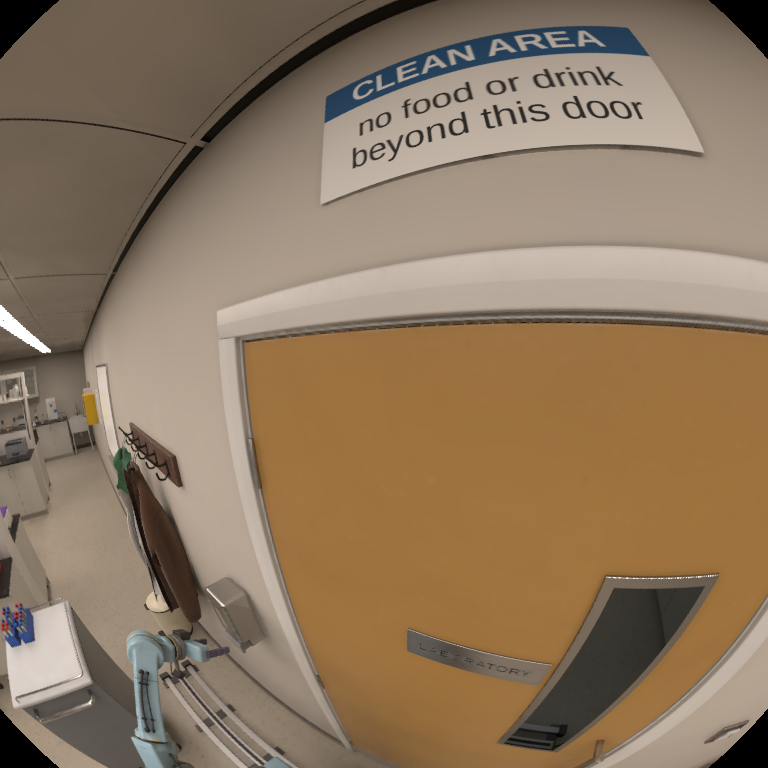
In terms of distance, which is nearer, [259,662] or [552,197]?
[552,197]

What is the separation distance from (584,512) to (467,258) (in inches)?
9.78

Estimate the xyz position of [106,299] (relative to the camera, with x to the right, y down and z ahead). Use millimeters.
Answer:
(-1918, -584, 1413)

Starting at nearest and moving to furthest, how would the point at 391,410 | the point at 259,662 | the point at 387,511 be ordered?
1. the point at 391,410
2. the point at 387,511
3. the point at 259,662

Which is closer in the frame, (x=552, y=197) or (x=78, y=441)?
(x=552, y=197)

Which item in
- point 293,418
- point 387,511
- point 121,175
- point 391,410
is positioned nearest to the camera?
point 391,410

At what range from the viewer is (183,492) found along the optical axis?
2.447ft

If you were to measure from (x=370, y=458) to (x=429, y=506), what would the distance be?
0.085 m

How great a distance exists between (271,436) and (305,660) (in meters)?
0.658

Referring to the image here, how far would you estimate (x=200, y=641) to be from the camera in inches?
18.43

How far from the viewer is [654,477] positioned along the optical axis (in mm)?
178

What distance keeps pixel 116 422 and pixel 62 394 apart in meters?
6.823

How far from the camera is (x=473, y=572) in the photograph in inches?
11.12

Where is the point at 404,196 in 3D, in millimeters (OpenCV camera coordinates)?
(21, -189, 265)

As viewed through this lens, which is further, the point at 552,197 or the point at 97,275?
the point at 97,275

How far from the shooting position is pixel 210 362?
50.6 centimetres

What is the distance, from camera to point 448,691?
328mm

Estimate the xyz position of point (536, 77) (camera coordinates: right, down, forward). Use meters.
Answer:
(0.152, -0.305, 0.161)

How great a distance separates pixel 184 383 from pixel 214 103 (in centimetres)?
62.3

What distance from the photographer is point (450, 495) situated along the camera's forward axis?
0.287m

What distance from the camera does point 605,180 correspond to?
6.49 inches

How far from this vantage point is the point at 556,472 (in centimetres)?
22.9

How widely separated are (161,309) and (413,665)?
0.994 meters
